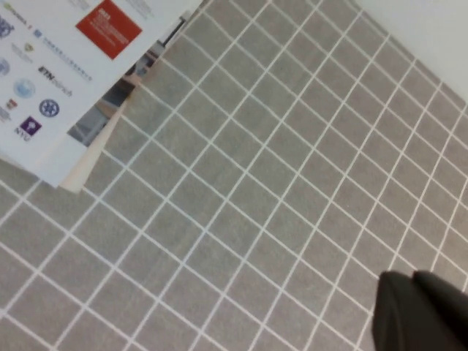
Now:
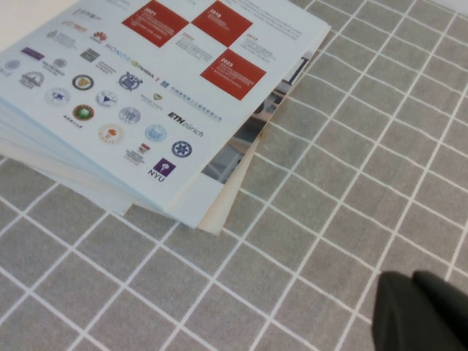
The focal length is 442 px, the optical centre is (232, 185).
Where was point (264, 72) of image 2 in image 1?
[140, 30]
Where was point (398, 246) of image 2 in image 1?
[226, 211]
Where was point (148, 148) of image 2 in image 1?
[16, 105]
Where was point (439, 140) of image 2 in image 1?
[281, 119]
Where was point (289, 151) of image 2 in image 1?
[153, 117]
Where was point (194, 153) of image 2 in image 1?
[61, 113]
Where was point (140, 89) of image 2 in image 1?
[11, 37]
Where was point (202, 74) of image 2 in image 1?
[77, 26]
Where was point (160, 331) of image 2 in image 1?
[20, 276]
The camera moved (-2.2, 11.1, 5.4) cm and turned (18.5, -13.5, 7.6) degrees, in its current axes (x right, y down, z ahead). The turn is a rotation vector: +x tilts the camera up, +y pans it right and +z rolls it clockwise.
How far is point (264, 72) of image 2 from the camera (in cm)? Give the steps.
Same point in image 1: (140, 30)
Lens distortion: small
Corrected for the turn = (140, 30) rotated by (-18.5, 13.5, -7.6) degrees = (239, 186)
Parallax in y = 186 - 72 = 114 px
Pixels from centre = 186 - 185 = 1 px
Depth = (focal length · move down - pixels from centre · move ahead) / parallax = (442 · 11.1 - 1 · 5.4) / 114 = (4906.2 - 5.4) / 114 = 4900.8 / 114 = 43.0 cm
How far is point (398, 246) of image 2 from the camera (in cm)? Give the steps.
Same point in image 1: (226, 211)
Lens distortion: small
Corrected for the turn = (226, 211) rotated by (-18.5, 13.5, -7.6) degrees = (350, 359)
Parallax in y = 359 - 246 = 113 px
Pixels from centre = 359 - 185 = 174 px
Depth = (focal length · move down - pixels from centre · move ahead) / parallax = (442 · 11.1 - 174 · 5.4) / 113 = (4906.2 - 939.6) / 113 = 3966.6 / 113 = 35.1 cm
